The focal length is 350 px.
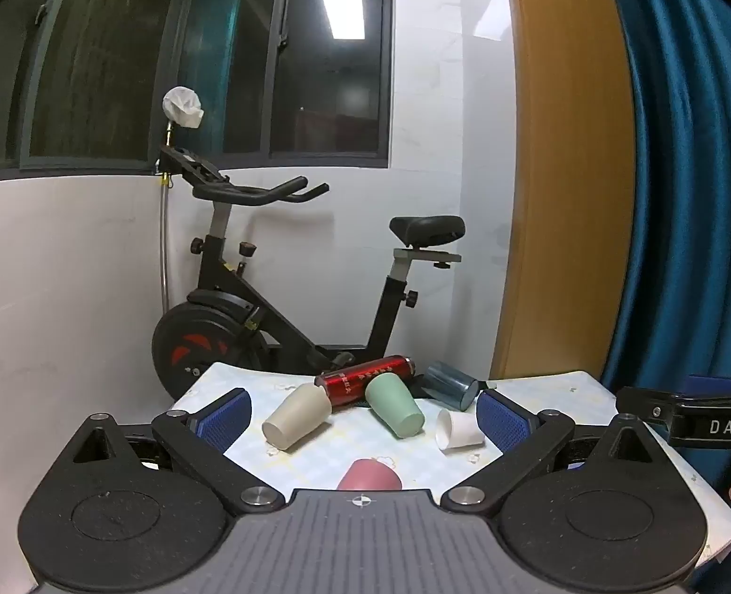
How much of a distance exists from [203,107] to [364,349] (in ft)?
3.948

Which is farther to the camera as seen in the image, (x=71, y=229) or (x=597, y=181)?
(x=71, y=229)

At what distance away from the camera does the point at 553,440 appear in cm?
7.5

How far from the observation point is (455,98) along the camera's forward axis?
1.075 meters

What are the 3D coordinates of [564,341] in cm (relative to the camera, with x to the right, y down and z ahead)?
(44.4, 9.6, 69.1)

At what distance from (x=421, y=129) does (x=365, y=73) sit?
1.110 feet

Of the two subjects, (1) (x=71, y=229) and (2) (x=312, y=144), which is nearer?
(1) (x=71, y=229)

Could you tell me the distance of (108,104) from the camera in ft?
3.078

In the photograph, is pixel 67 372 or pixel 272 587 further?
pixel 67 372

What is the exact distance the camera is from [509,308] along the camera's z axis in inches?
27.64

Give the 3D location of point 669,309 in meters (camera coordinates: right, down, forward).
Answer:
(0.649, 0.019, 0.542)

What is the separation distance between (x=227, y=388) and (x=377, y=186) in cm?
84.0

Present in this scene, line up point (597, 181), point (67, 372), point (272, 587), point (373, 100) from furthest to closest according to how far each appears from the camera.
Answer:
1. point (373, 100)
2. point (67, 372)
3. point (597, 181)
4. point (272, 587)

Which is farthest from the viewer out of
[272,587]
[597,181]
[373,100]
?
[373,100]

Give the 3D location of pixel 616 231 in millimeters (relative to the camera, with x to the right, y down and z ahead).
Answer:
(559, -151, 628)

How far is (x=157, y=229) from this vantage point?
3.752 feet

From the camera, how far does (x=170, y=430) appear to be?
7.7 centimetres

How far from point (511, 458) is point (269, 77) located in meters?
1.471

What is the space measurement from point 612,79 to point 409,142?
2.362 ft

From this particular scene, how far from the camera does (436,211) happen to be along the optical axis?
1.187 metres

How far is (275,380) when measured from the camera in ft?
2.153

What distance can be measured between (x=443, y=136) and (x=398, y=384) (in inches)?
36.59

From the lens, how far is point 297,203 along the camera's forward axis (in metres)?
1.188
